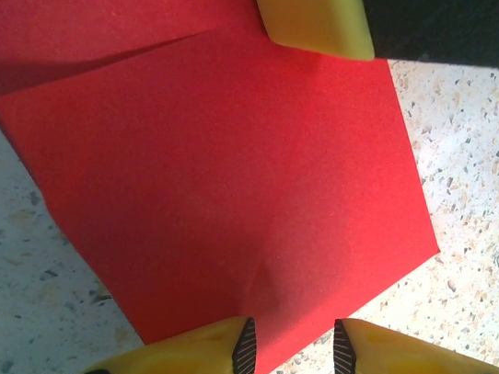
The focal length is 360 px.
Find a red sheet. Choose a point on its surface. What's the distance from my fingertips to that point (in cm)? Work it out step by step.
Where the fingertips would meet: at (294, 334), depth: about 9.3 cm
Red sheet: at (227, 172), depth: about 9.1 cm
Forward = object depth - fingertip depth = 9.1 - 9.3 = -0.2 cm
Right of the fingertips: about -1.7 cm
Down from the fingertips: about -4.2 cm
Straight-line distance = sqrt(forward^2 + right^2 + down^2) = sqrt((-0.2)^2 + (-1.7)^2 + (-4.2)^2) = 4.5 cm
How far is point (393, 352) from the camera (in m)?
0.070
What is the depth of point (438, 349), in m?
0.071
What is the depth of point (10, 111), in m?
0.070
